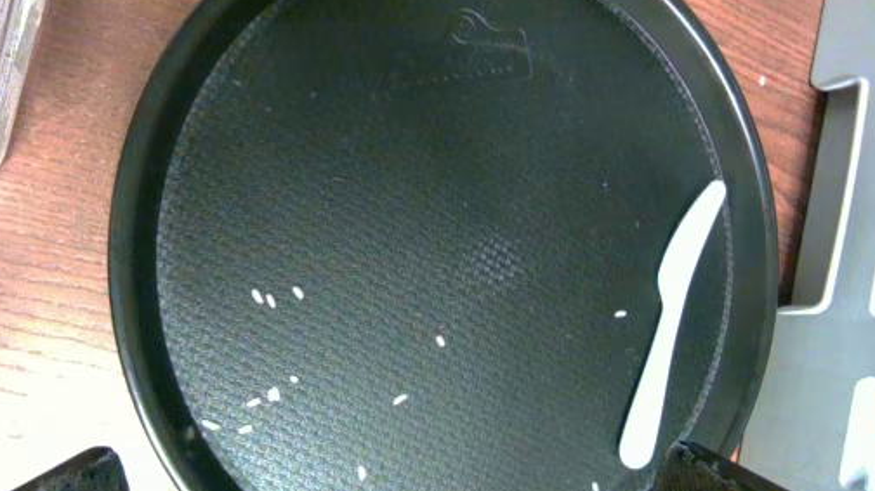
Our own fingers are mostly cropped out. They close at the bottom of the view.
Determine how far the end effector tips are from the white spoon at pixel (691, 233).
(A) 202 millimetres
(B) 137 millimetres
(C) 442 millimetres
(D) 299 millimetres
(D) 299 millimetres
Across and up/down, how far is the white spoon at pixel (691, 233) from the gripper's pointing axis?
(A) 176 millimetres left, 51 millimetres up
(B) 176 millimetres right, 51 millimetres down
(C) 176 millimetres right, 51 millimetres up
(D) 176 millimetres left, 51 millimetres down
(B) 176 millimetres right, 51 millimetres down
